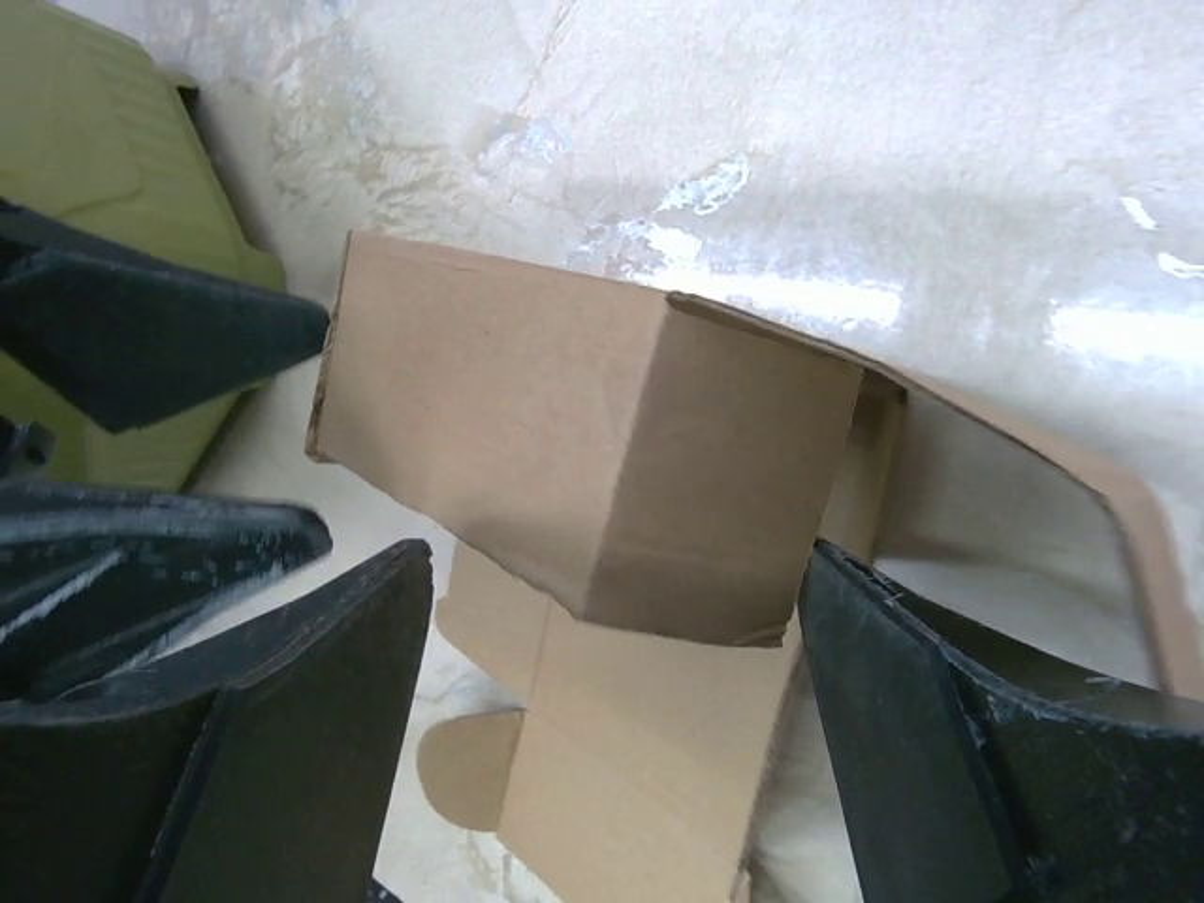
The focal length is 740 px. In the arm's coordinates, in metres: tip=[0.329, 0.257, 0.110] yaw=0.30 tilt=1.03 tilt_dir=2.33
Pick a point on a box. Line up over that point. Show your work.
Box: pixel (636, 452)
Where the gripper would land: (609, 552)
Offset right in the picture ≈ 0.021 m
Offset up in the picture ≈ 0.020 m
Picture right, in the arm's axes = (cos(yaw), sin(yaw)) = (cos(0.30), sin(0.30)) = (0.955, 0.296)
Picture up, in the arm's axes = (-sin(yaw), cos(yaw)) = (-0.296, 0.955)
Move = offset right × picture right + offset up × picture up = 0.021 × (0.955, 0.296) + 0.020 × (-0.296, 0.955) = (0.014, 0.025) m
Goal = tip + move = (0.329, 0.257) + (0.014, 0.025) = (0.343, 0.282) m
Distance to move = √(0.014² + 0.025²) = 0.029 m
Lined up to begin with (within 0.02 m)? 0.029 ≥ 0.02, so no
